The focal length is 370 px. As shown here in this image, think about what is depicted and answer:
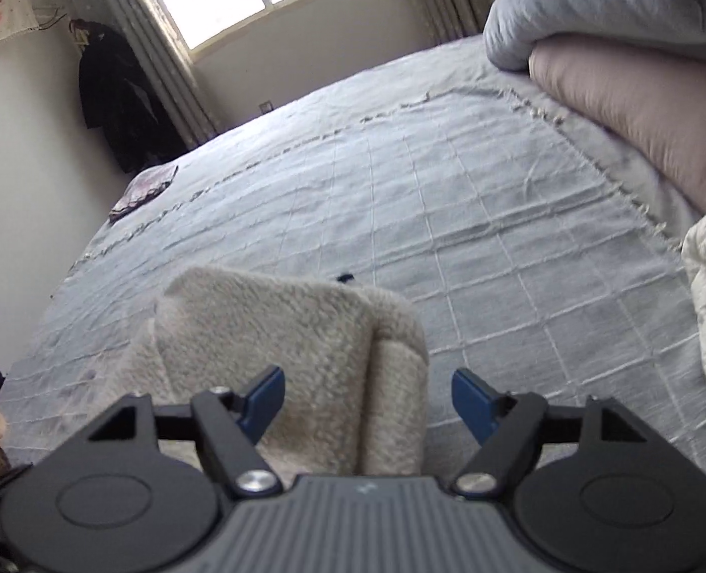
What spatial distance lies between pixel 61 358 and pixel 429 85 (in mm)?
1112

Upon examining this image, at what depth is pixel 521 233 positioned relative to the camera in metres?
0.36

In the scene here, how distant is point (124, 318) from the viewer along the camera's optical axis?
595mm

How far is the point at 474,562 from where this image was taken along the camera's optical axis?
0.04 metres

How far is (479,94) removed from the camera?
0.69 metres

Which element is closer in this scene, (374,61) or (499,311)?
(499,311)

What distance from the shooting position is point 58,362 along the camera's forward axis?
0.61 metres

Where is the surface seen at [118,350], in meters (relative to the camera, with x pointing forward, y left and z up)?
(0.531, 0.396, -0.107)

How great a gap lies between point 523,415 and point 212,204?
0.86 metres

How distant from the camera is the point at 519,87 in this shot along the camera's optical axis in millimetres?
647

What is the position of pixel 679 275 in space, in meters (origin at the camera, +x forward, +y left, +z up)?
(0.239, -0.293, 0.010)

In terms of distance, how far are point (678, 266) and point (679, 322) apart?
66 millimetres

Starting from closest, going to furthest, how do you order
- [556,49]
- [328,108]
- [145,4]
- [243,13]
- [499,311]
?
[499,311], [556,49], [328,108], [145,4], [243,13]

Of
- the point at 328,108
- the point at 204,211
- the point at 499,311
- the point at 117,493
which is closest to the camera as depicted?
the point at 117,493

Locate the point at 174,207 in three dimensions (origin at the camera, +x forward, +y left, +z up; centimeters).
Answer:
(95.7, 50.9, 22.4)

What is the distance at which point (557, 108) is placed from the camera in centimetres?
52.2

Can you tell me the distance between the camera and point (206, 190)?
927mm

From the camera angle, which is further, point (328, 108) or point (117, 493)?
point (328, 108)

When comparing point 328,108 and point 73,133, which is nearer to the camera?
point 328,108

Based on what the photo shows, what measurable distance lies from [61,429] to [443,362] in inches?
23.90

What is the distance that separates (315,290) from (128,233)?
1.07m

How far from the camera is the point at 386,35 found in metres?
1.95

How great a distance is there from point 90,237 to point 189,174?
114.0cm
